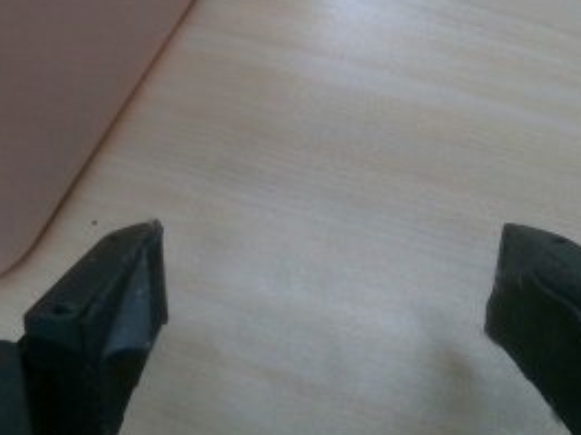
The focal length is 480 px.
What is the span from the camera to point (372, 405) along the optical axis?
140 millimetres

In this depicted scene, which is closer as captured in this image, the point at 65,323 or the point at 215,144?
the point at 65,323

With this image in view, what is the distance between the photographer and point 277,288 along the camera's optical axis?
0.514 ft

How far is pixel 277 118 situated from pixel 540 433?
136mm

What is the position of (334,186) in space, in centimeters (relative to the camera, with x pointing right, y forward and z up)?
(1.6, 17.1, 1.1)

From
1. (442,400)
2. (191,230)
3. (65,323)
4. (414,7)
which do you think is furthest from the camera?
(414,7)

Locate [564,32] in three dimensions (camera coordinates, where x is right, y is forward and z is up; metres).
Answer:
(0.114, 0.200, 0.077)

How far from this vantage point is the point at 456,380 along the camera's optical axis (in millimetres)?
143

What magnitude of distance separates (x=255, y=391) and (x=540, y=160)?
0.413ft

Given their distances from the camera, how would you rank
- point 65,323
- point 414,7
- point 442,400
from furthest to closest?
1. point 414,7
2. point 442,400
3. point 65,323

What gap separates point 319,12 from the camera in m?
0.21

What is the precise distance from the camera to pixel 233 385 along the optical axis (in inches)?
5.61

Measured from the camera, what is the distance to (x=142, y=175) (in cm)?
17.9

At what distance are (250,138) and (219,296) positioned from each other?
63 millimetres

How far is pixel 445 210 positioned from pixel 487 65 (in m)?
0.07

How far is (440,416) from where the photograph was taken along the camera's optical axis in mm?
139

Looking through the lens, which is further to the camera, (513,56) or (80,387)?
(513,56)

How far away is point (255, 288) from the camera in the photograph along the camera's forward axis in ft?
0.52

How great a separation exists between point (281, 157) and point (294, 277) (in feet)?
0.15

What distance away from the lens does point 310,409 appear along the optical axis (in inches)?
5.47

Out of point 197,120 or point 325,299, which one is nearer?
point 325,299

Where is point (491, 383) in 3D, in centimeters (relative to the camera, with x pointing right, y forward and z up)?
(6.0, 14.3, -4.9)

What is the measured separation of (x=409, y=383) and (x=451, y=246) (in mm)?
46
